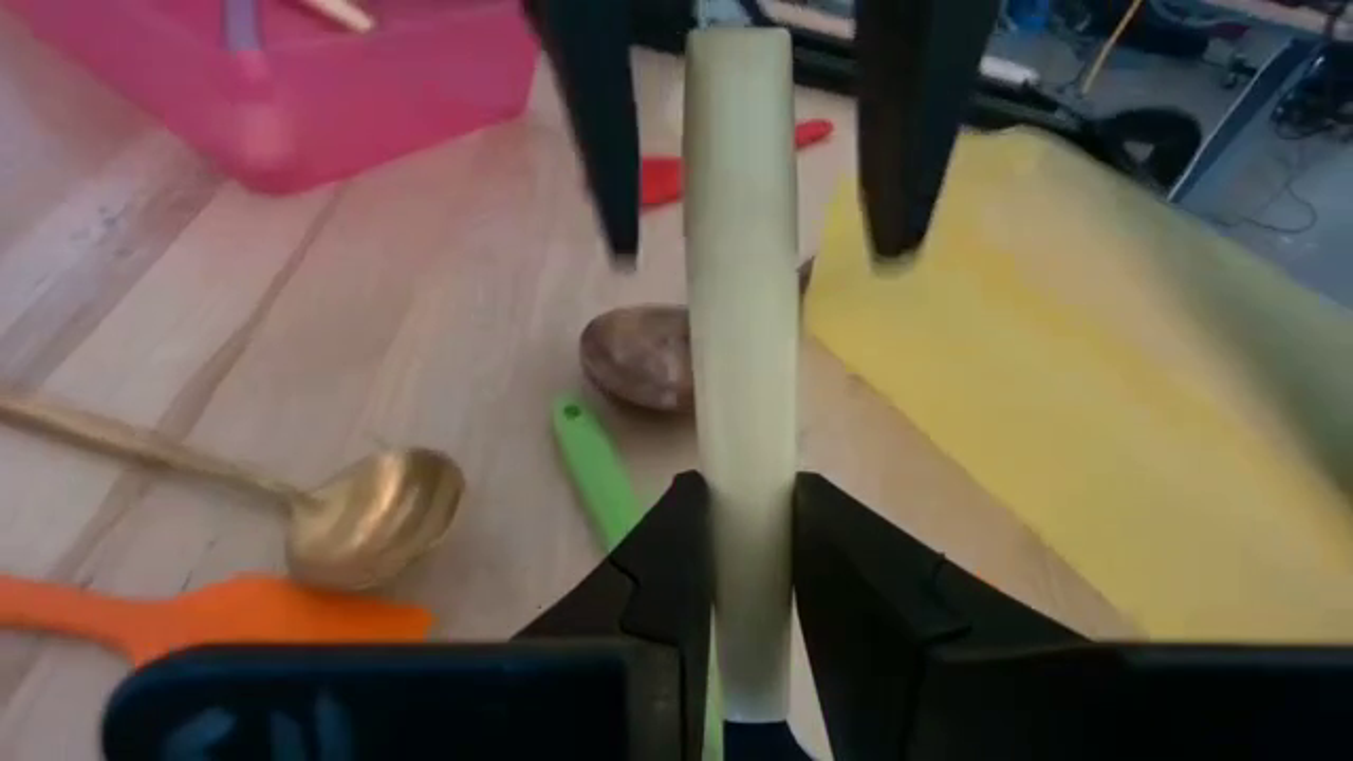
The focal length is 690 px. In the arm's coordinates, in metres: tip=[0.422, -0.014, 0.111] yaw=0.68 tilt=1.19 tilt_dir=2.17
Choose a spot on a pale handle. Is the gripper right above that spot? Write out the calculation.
Pale handle: at (740, 318)
Going straight down, the gripper lands at: (747, 500)
Error right in the picture ~ -0.007 m
Error up in the picture ~ 0.015 m
Picture right, in the arm's axes = (cos(yaw), sin(yaw)) = (cos(0.68), sin(0.68)) = (0.778, 0.629)
Picture up, in the arm's axes = (-sin(yaw), cos(yaw)) = (-0.629, 0.778)
Move = error right * picture right + error up * picture up = -0.007 * (0.778, 0.629) + 0.015 * (-0.629, 0.778) = (-0.015, 0.007) m
Target = tip + move = (0.422, -0.014) + (-0.015, 0.007) = (0.407, -0.007) m
Distance to move = sqrt((-0.015)**2 + 0.007**2) = 0.017 m
Lined up (within 0.02 m)? 0.017 < 0.02, so yes
